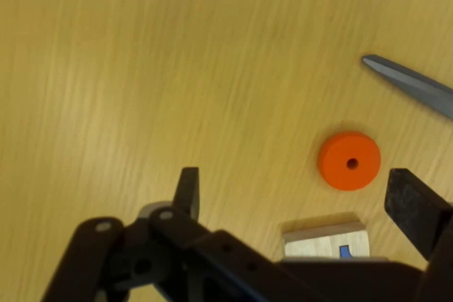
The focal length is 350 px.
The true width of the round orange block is 37 millimeters.
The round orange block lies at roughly 210 millimeters from the camera.
